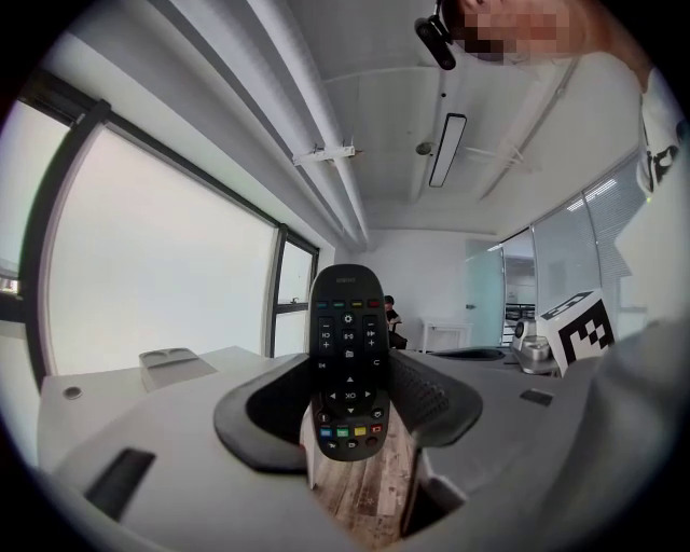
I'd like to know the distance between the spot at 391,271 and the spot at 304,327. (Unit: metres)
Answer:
1.878 m
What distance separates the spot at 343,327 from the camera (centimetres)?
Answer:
10.0 cm
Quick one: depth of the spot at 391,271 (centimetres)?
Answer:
306.6 cm
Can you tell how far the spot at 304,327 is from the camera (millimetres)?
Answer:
2308 mm
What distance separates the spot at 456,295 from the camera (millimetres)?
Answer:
2702 mm
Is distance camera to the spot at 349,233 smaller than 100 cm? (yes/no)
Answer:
no
